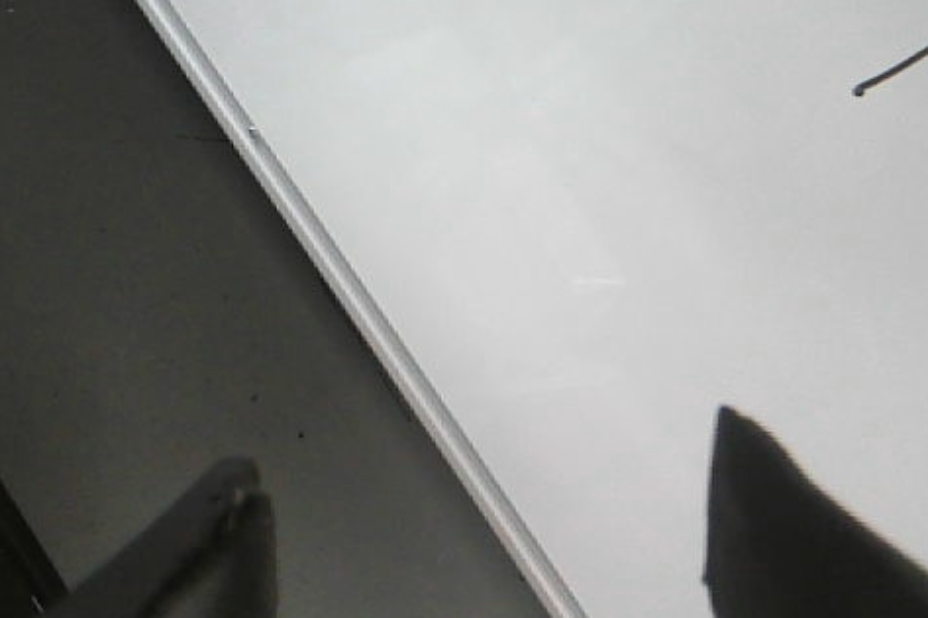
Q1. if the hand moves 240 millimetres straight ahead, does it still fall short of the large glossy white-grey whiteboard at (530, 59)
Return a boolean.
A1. true

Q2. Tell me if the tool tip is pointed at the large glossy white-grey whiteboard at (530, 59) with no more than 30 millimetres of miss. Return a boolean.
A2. true

